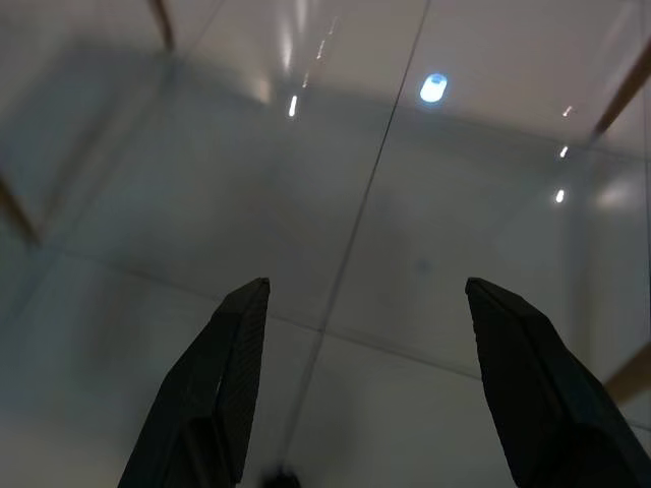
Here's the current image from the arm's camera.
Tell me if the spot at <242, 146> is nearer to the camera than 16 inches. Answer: No.
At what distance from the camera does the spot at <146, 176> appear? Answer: About 33 inches.
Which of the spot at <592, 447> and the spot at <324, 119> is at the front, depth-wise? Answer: The spot at <592, 447>.
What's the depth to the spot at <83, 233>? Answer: About 32 inches.
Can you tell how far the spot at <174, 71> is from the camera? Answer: About 37 inches.
